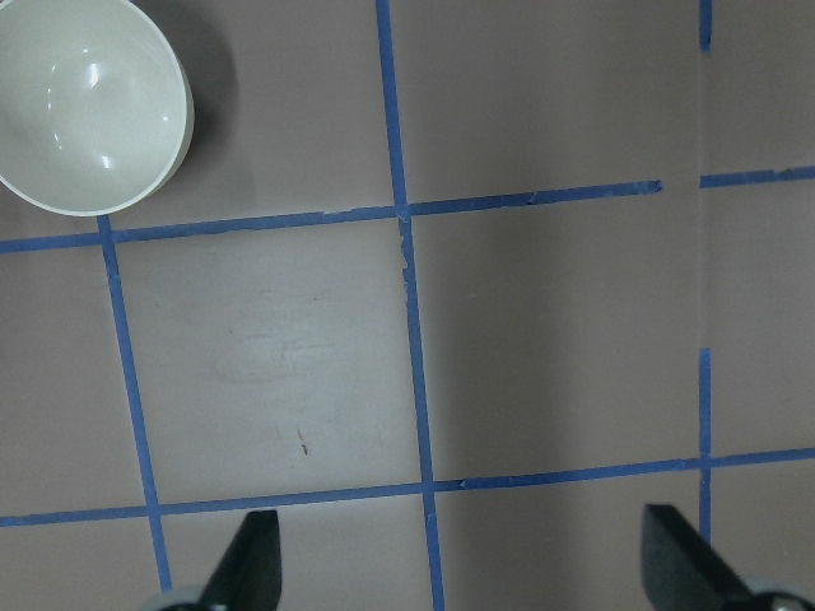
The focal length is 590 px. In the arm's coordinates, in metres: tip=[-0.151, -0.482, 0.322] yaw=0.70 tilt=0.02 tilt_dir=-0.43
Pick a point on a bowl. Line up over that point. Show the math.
Bowl: pixel (97, 113)
Spot straight below the gripper: (425, 325)
Error right in the picture ~ -0.251 m
Error up in the picture ~ 0.171 m
Picture right, in the arm's axes = (cos(yaw), sin(yaw)) = (cos(0.70), sin(0.70)) = (0.765, 0.644)
Picture up, in the arm's axes = (-sin(yaw), cos(yaw)) = (-0.644, 0.765)
Move = error right * picture right + error up * picture up = -0.251 * (0.765, 0.644) + 0.171 * (-0.644, 0.765) = (-0.302, -0.031) m
New position = tip + move = (-0.151, -0.482) + (-0.302, -0.031) = (-0.453, -0.513) m
Length of the move = sqrt((-0.302)**2 + (-0.031)**2) = 0.304 m
Lined up before moving (within 0.02 m)? 0.304 >= 0.02, so no
